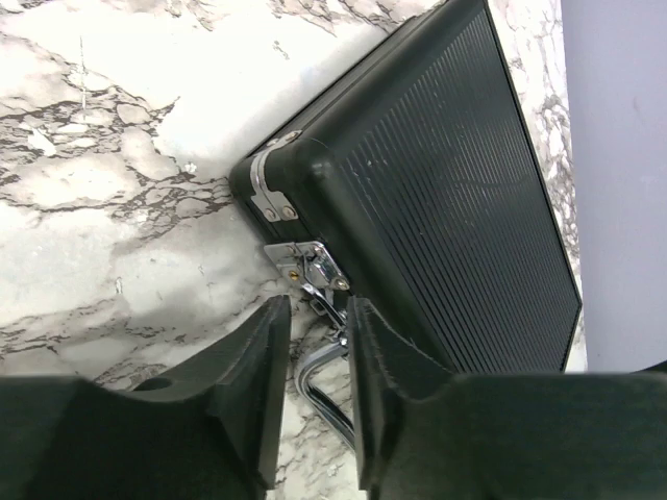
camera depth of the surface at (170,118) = 18 centimeters
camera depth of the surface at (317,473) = 23 centimeters
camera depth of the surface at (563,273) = 34 centimeters
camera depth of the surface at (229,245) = 20 centimeters
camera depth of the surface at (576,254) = 59 centimeters
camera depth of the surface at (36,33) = 14 centimeters
